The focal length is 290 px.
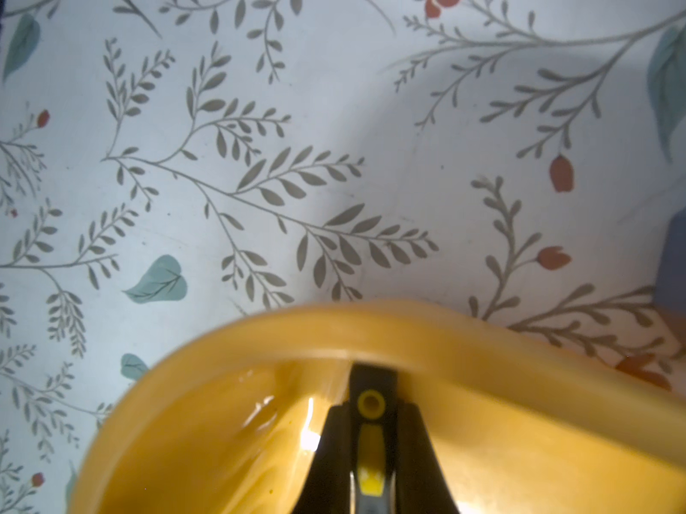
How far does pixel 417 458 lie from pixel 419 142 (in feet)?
0.274

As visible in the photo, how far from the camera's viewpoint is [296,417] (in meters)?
0.109

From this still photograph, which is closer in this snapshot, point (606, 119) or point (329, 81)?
point (606, 119)

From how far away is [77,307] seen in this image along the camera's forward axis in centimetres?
14.3

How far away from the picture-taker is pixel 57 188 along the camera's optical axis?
141 mm

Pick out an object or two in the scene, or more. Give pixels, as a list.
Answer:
- box wall (404, 329)

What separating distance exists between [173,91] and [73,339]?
0.379 feet

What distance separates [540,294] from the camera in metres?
0.083

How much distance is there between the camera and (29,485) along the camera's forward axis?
162 millimetres

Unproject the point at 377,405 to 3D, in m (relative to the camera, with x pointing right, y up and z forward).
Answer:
(0.010, -0.040, 0.083)

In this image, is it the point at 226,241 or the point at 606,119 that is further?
the point at 226,241

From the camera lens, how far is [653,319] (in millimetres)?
74

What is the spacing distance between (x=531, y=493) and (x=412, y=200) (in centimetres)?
9.6

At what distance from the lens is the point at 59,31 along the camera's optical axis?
134 mm

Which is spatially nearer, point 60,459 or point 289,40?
point 289,40

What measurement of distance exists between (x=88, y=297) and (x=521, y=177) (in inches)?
7.14

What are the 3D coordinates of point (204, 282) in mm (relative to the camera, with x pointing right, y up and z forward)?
(-54, -9, 121)

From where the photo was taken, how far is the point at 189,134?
118mm
